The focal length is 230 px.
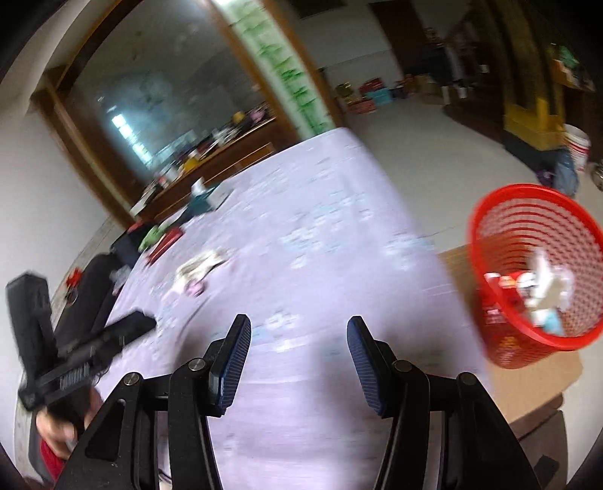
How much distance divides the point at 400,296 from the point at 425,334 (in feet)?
0.155

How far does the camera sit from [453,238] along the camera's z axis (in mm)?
1070

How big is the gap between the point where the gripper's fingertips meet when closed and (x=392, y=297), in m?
0.124

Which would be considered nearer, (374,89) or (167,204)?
(167,204)

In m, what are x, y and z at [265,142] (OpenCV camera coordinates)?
(-0.168, -0.619, 1.096)

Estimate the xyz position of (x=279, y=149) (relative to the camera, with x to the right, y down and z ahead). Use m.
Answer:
(-0.094, -0.592, 1.137)

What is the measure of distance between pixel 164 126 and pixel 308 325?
3539 mm

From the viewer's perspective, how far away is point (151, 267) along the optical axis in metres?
0.644

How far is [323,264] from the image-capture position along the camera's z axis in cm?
29.6

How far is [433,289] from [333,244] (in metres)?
0.153

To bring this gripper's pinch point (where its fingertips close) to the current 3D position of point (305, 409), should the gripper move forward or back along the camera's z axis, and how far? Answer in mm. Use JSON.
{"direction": "forward", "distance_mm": 48}

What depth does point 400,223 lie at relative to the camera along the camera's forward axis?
0.271 m

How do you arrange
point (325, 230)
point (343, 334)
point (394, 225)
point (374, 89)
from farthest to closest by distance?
1. point (374, 89)
2. point (325, 230)
3. point (394, 225)
4. point (343, 334)

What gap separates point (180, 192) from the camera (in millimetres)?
1250

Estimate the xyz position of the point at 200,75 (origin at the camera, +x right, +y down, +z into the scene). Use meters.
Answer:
(-1.554, -2.976, 2.597)

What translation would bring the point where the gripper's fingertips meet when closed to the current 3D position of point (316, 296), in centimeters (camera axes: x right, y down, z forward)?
(2.2, 0.5, 13.7)

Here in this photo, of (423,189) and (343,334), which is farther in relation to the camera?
(423,189)

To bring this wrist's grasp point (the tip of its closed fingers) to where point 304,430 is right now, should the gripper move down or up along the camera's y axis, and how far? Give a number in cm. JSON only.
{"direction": "down", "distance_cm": 11.2}

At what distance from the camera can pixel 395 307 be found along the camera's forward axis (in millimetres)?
203

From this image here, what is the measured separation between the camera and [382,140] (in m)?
2.239

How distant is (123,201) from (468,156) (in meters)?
2.903

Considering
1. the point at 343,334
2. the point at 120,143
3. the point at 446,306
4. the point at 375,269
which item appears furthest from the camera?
the point at 120,143

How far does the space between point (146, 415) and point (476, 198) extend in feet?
5.562

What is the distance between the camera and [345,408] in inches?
6.40

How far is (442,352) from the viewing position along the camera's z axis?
151 mm

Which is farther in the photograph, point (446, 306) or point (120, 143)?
point (120, 143)

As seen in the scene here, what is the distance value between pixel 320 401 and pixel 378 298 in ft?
0.372
